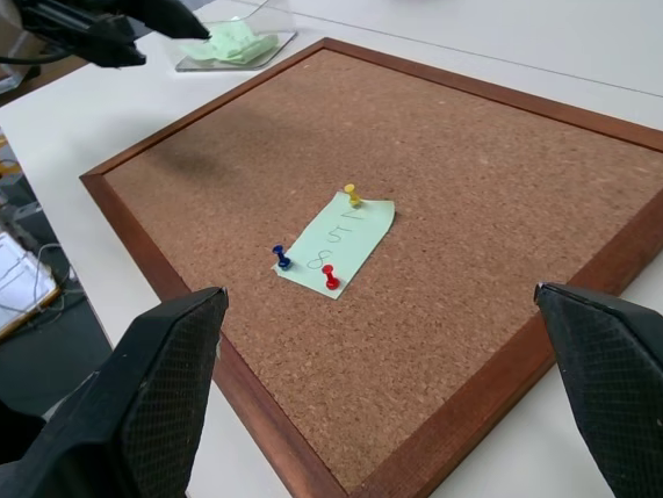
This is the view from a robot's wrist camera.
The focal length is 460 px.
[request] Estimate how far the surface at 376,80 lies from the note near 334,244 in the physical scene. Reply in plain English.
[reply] As the crow flies, the note near 334,244 to the surface at 376,80 is 0.204 m.
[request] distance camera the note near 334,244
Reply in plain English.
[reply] The picture puts the note near 334,244 at a depth of 0.278 m.
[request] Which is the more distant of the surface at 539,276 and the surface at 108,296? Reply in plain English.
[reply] Of the surface at 539,276 and the surface at 108,296, the more distant from the viewpoint is the surface at 108,296.
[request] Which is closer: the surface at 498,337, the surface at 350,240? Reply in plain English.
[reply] Of the surface at 350,240 and the surface at 498,337, the one nearer the lens is the surface at 498,337.
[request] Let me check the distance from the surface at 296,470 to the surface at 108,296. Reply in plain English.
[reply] The surface at 296,470 and the surface at 108,296 are 0.195 m apart.
